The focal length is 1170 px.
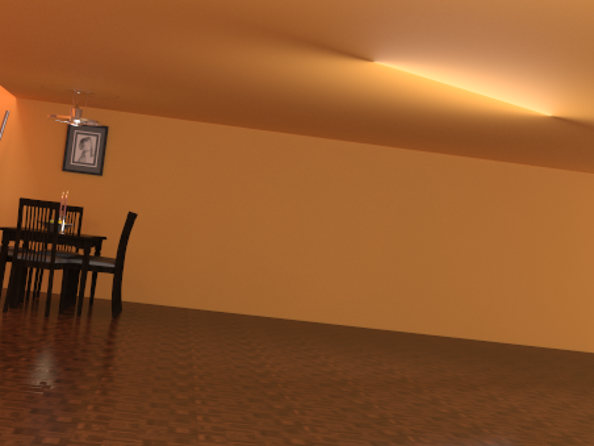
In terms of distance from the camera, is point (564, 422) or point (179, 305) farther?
point (179, 305)

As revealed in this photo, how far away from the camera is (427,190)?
11.0 metres

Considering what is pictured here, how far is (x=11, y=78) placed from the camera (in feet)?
29.8

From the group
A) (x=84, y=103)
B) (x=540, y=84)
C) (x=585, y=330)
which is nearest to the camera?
(x=540, y=84)

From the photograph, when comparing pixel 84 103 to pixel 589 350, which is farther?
pixel 589 350

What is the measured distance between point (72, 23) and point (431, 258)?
5652 mm

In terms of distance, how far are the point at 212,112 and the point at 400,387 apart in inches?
161

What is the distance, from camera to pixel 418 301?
11.0 meters

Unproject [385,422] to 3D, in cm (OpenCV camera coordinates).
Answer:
(38, 85, 499)

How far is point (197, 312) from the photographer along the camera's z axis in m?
10.4

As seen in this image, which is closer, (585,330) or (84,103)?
(84,103)

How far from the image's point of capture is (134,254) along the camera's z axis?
1073cm

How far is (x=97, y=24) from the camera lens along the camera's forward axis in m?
6.04

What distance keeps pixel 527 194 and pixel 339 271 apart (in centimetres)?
196

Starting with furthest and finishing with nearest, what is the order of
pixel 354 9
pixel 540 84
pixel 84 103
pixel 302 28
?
pixel 84 103, pixel 540 84, pixel 302 28, pixel 354 9

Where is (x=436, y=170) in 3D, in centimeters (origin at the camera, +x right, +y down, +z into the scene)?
(133, -50, 1102)

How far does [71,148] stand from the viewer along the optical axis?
1067cm

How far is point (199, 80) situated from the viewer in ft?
25.7

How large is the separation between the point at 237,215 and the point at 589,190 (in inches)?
134

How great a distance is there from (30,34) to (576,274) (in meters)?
6.32

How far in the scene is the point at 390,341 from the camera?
9614 millimetres

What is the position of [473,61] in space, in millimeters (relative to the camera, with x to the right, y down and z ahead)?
(877, -801, 5733)

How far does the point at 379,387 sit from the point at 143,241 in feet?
16.1
